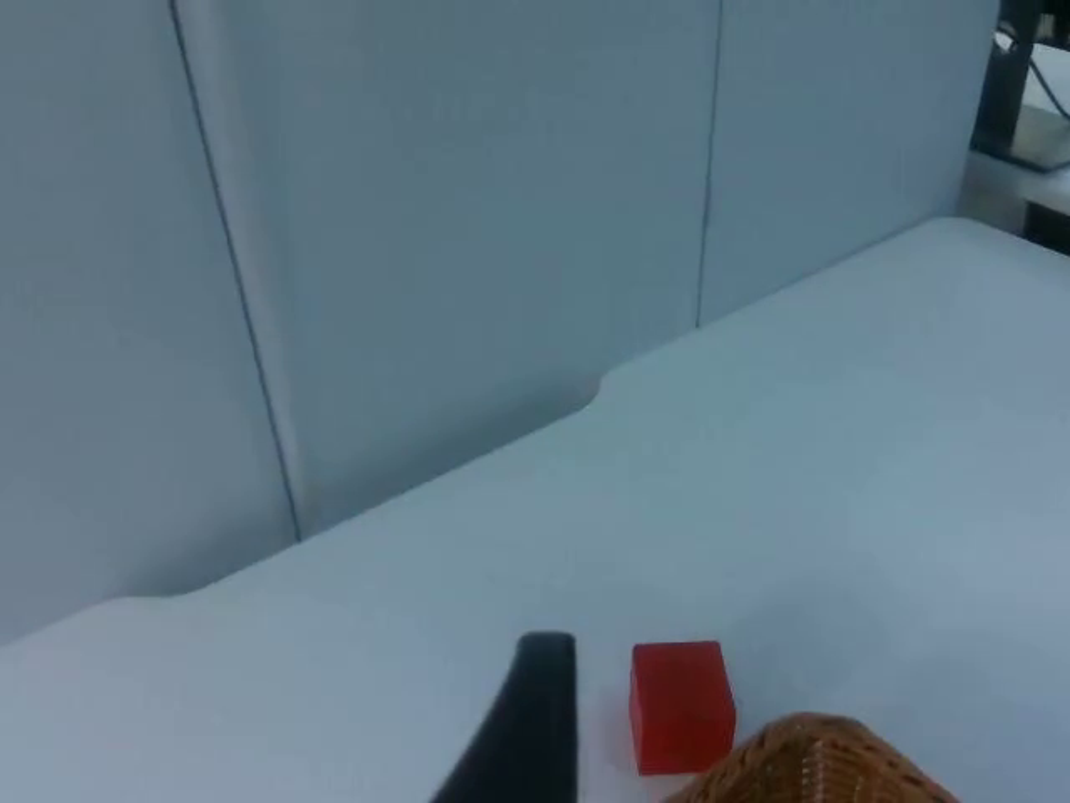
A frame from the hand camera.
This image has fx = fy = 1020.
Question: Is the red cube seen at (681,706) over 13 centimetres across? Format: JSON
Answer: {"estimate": false}

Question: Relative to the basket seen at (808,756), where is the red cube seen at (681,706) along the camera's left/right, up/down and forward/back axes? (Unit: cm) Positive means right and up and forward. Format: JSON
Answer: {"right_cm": -5.4, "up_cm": 1.2, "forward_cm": 3.9}

